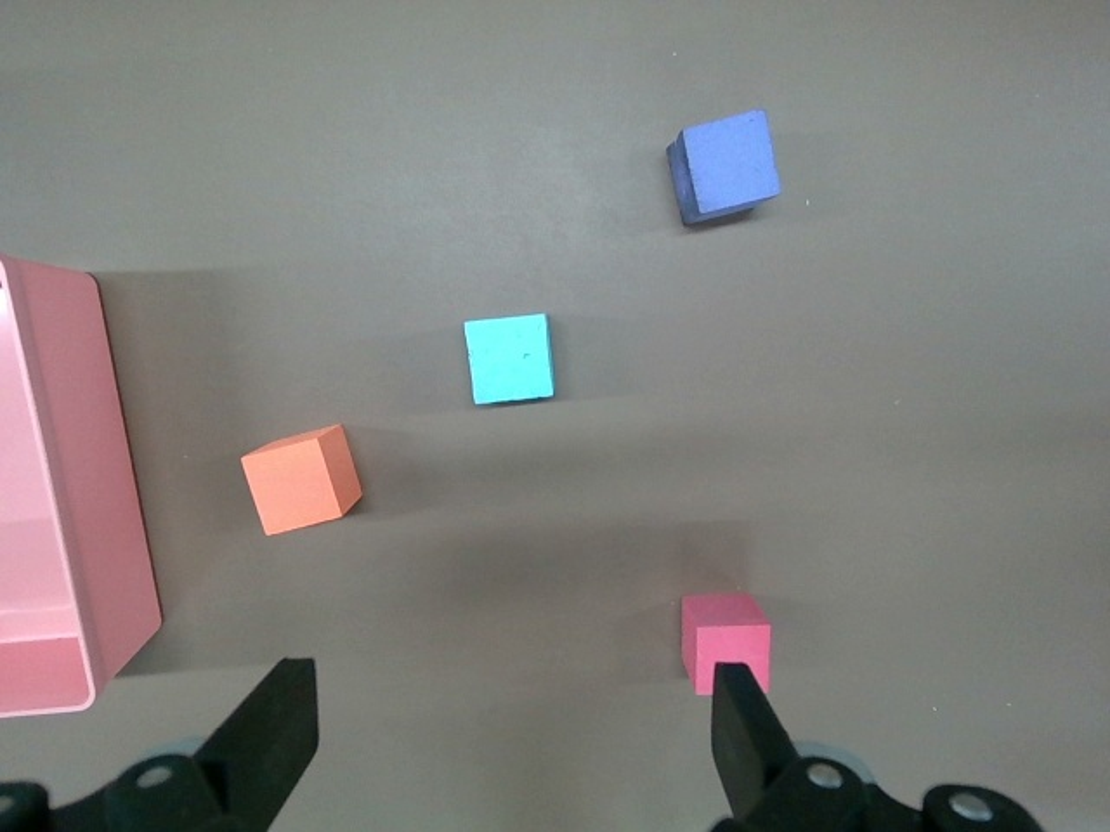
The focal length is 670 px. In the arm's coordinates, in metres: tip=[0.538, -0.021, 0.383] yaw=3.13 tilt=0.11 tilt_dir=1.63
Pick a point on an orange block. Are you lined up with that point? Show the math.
Orange block: pixel (302, 477)
Where the gripper would land: (543, 407)
Offset right in the image ≈ -0.177 m
Offset up in the image ≈ -0.037 m
Image right, in the arm's axes = (cos(yaw), sin(yaw)) = (cos(3.13), sin(3.13)) = (-1.000, 0.012)
Image up, in the arm's axes = (-sin(yaw), cos(yaw)) = (-0.012, -1.000)
Move = offset right × image right + offset up × image up = -0.177 × (-1.000, 0.012) + (-0.037) × (-0.012, -1.000) = (0.177, 0.035) m
Goal = tip + move = (0.538, -0.021) + (0.177, 0.035) = (0.715, 0.014) m
Distance to move = √(0.177² + 0.035²) = 0.180 m
Lined up (within 0.02 m)? 0.180 ≥ 0.02, so no
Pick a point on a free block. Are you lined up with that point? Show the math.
Free block: pixel (725, 628)
Where the gripper would land: (543, 407)
Offset right in the image ≈ 0.138 m
Offset up in the image ≈ -0.167 m
Image right, in the arm's axes = (cos(yaw), sin(yaw)) = (cos(3.13), sin(3.13)) = (-1.000, 0.012)
Image up, in the arm's axes = (-sin(yaw), cos(yaw)) = (-0.012, -1.000)
Move = offset right × image right + offset up × image up = 0.138 × (-1.000, 0.012) + (-0.167) × (-0.012, -1.000) = (-0.136, 0.169) m
Goal = tip + move = (0.538, -0.021) + (-0.136, 0.169) = (0.402, 0.148) m
Distance to move = √((-0.136)² + 0.169²) = 0.217 m
Lined up (within 0.02 m)? 0.217 ≥ 0.02, so no
